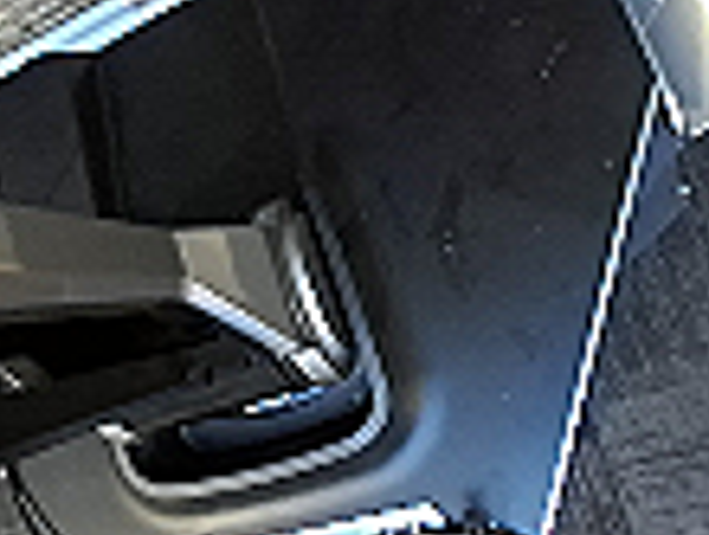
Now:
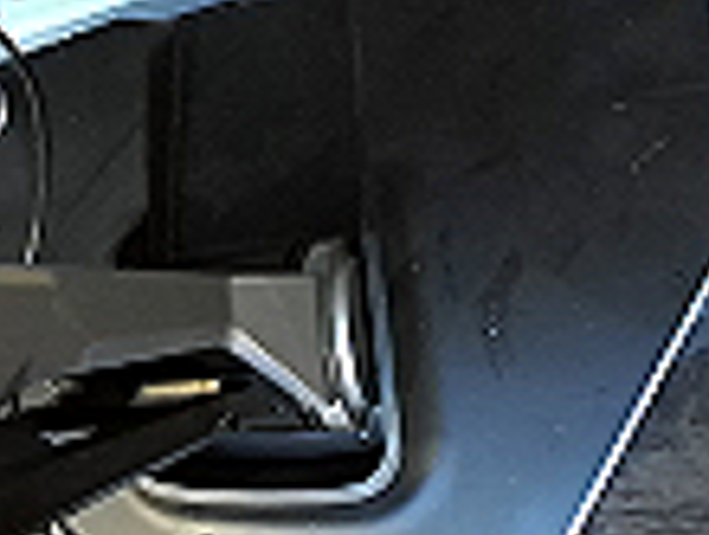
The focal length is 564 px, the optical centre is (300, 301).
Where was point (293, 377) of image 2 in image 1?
[261, 325]
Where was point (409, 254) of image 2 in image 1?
[355, 204]
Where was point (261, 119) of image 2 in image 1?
[191, 118]
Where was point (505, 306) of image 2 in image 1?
[457, 229]
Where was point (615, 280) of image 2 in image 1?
[551, 180]
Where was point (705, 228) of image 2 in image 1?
[621, 112]
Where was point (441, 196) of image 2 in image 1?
[373, 143]
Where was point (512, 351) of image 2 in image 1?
[472, 269]
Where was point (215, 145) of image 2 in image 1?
[153, 153]
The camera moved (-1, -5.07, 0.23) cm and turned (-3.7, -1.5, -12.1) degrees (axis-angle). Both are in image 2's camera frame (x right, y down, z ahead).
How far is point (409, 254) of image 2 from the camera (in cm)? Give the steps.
In image 1: (355, 204)
Lens distortion: small
Corrected for the turn = (355, 204) rotated by (3.7, 1.5, 12.1) degrees = (394, 181)
Shift in y = 181 − 254 = -73 px
Pixels from centre = 181 − 301 = -120 px
Depth = (focal length × move down − pixels from centre × move ahead) / shift = (564 × (-5.07) − (-120) × 0.23) / (-73) = (-2859.48 − (-27.6)) / (-73) = -2831.88 / (-73) = 38.8 cm
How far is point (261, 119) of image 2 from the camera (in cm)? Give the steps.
In image 1: (191, 118)
Lens distortion: small
Corrected for the turn = (191, 118) rotated by (3.7, 1.5, 12.1) degrees = (249, 60)
Shift in y = 60 − 119 = -59 px
Pixels from centre = 60 − 301 = -241 px
Depth = (focal length × move down − pixels from centre × move ahead) / shift = (564 × (-5.07) − (-241) × 0.23) / (-59) = (-2859.48 − (-55.43)) / (-59) = -2804.05 / (-59) = 47.5 cm
